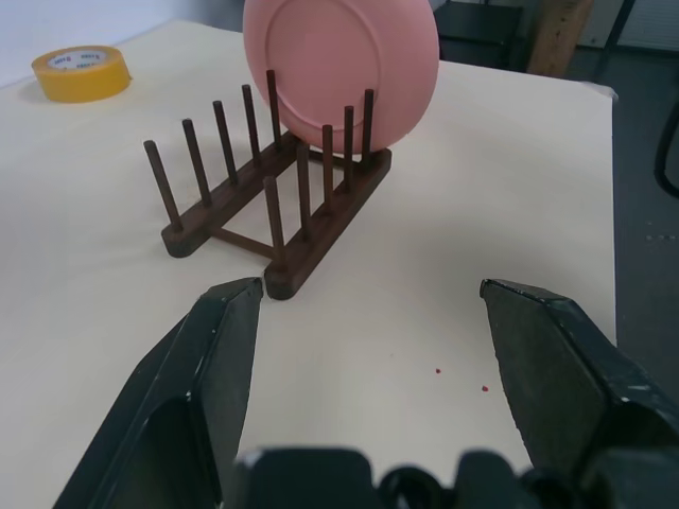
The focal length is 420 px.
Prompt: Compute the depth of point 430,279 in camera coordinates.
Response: about 0.300 meters

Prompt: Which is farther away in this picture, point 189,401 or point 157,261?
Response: point 157,261

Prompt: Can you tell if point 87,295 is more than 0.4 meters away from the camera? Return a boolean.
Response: false

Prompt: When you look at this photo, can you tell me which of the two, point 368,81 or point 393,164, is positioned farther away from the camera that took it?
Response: point 393,164

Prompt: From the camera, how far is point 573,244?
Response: about 0.329 meters

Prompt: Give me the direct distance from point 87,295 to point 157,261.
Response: about 0.052 meters

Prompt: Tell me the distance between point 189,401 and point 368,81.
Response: about 0.314 meters

